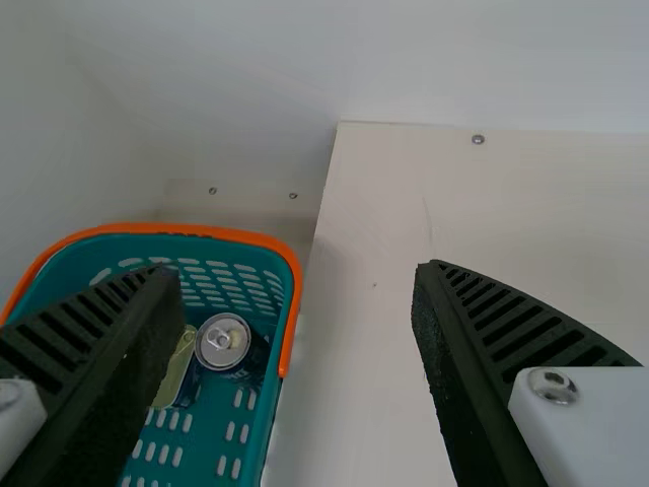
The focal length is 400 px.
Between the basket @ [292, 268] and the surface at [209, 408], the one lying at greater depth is the surface at [209, 408].
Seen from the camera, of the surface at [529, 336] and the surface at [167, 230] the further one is the surface at [167, 230].
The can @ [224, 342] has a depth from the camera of 37.0 cm.
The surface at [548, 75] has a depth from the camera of 39.9 cm.
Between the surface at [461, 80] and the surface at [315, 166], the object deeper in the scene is the surface at [315, 166].
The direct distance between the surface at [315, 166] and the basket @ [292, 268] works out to 27.8 cm.
